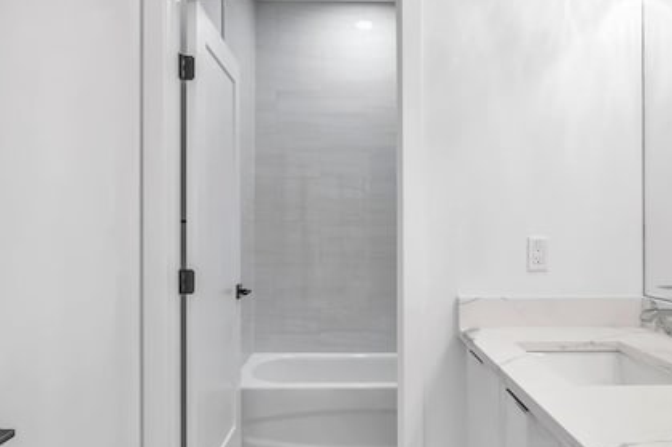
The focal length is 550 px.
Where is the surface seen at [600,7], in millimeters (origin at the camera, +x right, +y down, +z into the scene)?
(904, -738, 1841)

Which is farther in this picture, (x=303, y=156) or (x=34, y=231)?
(x=303, y=156)

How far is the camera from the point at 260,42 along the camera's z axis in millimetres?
3626

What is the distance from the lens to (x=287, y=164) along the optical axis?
11.8ft

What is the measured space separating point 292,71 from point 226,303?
1.79m

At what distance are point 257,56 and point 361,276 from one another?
1.57 m

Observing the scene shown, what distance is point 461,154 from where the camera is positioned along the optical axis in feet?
6.08

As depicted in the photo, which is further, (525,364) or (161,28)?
(161,28)

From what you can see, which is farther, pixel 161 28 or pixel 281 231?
pixel 281 231

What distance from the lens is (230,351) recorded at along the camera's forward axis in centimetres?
248

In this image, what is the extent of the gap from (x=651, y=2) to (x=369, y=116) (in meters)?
1.98

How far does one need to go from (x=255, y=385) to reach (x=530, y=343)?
1.72 meters

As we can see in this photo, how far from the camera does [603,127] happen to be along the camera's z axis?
1.84m

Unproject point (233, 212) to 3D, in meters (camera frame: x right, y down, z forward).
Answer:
(-0.46, -0.05, 2.57)

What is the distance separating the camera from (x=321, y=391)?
285 cm

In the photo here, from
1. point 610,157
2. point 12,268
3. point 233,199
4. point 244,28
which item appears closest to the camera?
point 12,268

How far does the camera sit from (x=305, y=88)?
3600 mm

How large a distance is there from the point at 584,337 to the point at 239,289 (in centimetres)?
159

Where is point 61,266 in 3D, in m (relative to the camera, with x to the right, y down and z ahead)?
(-0.66, 0.10, 1.37)

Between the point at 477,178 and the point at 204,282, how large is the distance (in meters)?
1.05

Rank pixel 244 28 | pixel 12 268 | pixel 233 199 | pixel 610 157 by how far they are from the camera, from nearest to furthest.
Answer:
pixel 12 268, pixel 610 157, pixel 233 199, pixel 244 28

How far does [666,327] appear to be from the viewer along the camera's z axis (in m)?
1.67

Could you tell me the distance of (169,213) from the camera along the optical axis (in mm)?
1862
